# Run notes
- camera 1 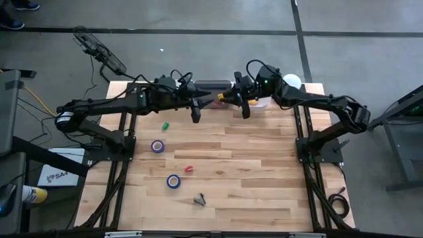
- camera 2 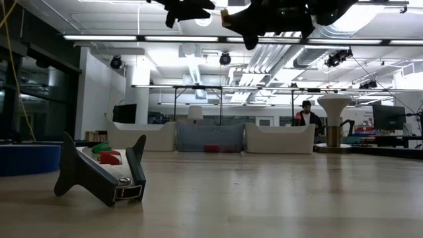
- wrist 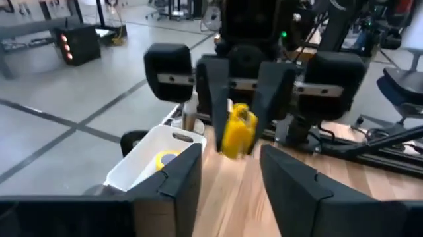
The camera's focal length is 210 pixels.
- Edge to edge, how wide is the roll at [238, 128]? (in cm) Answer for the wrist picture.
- 1.9 centimeters.
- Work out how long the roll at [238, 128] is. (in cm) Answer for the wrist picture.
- 3.7 centimeters.
